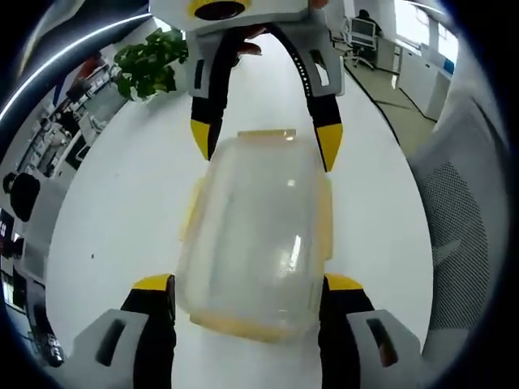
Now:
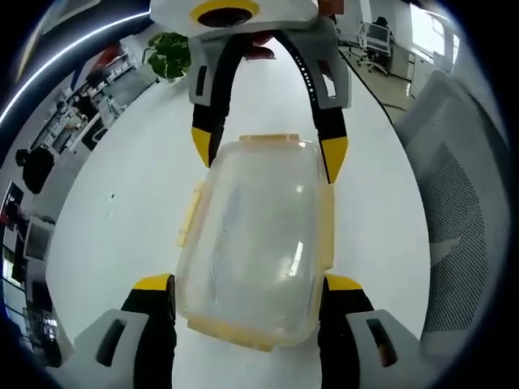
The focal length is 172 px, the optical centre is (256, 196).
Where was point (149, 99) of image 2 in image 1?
[124, 120]
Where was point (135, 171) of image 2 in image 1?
[111, 226]
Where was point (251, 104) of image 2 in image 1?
[232, 138]
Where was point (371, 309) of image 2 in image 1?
on the gripper
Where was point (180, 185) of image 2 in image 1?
[158, 260]
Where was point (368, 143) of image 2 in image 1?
[382, 196]
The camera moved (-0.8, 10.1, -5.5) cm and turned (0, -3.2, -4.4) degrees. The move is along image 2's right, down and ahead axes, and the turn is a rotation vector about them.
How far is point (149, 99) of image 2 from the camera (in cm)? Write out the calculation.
Same point in image 1: (124, 120)
Lens distortion: too large to triangulate
Estimated depth ≈ 67.5 cm
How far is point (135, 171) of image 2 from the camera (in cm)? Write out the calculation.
Same point in image 1: (111, 226)
Lens distortion: too large to triangulate
Estimated depth ≈ 33.5 cm
